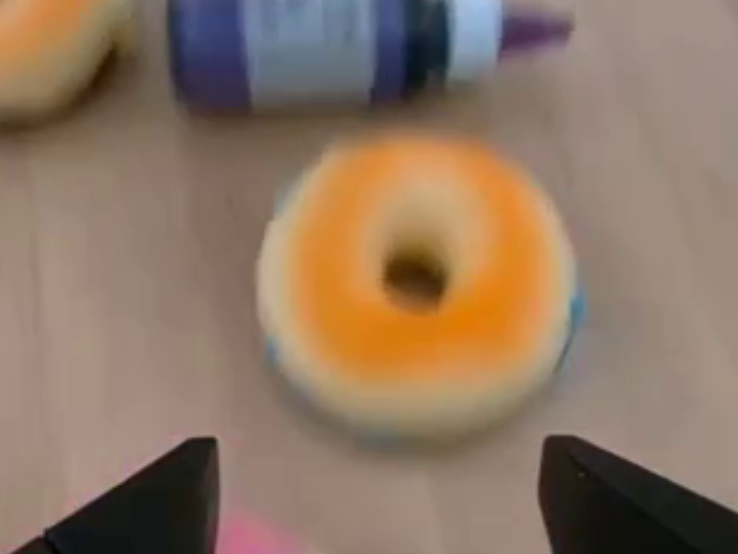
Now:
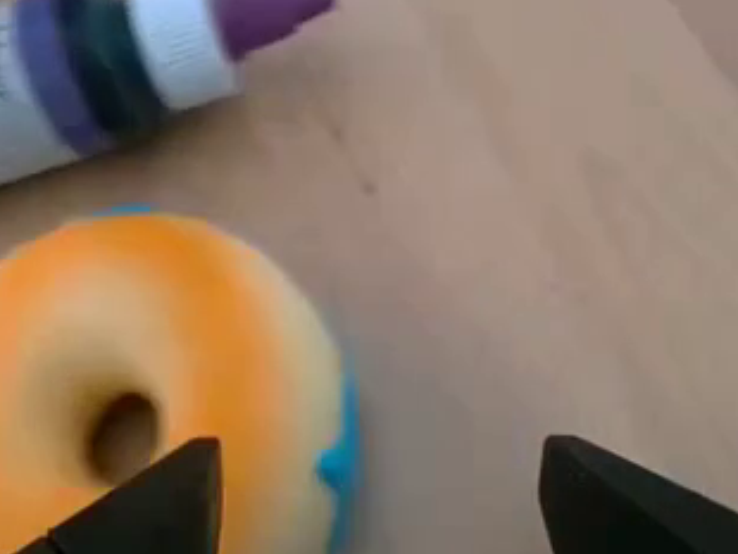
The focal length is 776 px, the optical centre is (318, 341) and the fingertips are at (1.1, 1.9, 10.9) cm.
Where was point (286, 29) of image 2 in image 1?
[539, 47]
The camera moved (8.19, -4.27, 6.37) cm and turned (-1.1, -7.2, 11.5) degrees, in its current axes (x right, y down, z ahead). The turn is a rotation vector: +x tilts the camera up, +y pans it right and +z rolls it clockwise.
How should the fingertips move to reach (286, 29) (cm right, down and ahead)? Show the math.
Match in image 1: (539, 47)
Lens distortion: small
Corrected for the turn = (539, 47) rotated by (1.1, 7.2, -11.5) degrees = (581, -33)
Shift in x = 581 − 286 = 295 px
Pixels from centre = 581 − 318 = 263 px
Depth = (focal length × move right − pixels from centre × move ahead) / shift = (776 × 8.19 − 263 × 6.37) / 295 = (6355.44 − 1675.31) / 295 = 4680.13 / 295 = 15.9 cm
Right of the camera = (x − centre x) × depth / focal length = (286 − 318) × 15.9 / 776 = -0.7 cm
Down from the camera = (y − centre y) × depth / focal length = (29 − 341) × 15.9 / 776 = -6.4 cm
Offset = (right, down, depth) − fingertips = (-0.7, -6.4, 15.9) − (1.1, 1.9, 10.9) = (-1.8, -8.3, 5.0) cm
Between the fingers? no
